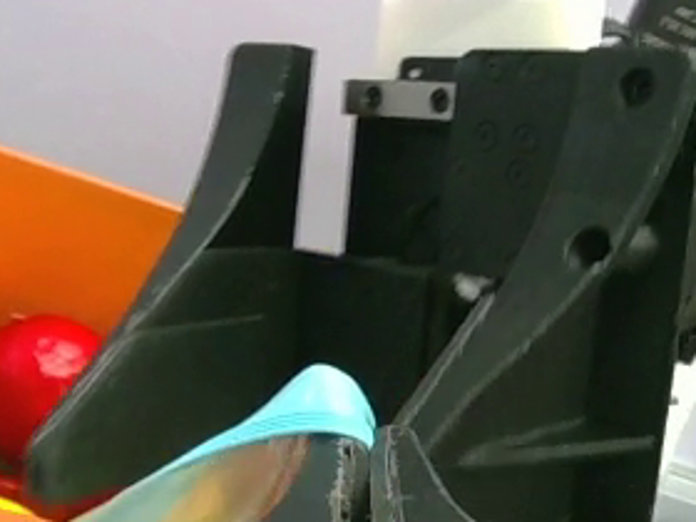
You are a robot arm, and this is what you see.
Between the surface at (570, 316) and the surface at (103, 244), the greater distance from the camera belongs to the surface at (103, 244).
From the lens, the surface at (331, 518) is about 10.7 centimeters away.
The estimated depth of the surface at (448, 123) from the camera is 23.4 centimeters.
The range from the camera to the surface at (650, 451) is 18.8 centimeters.
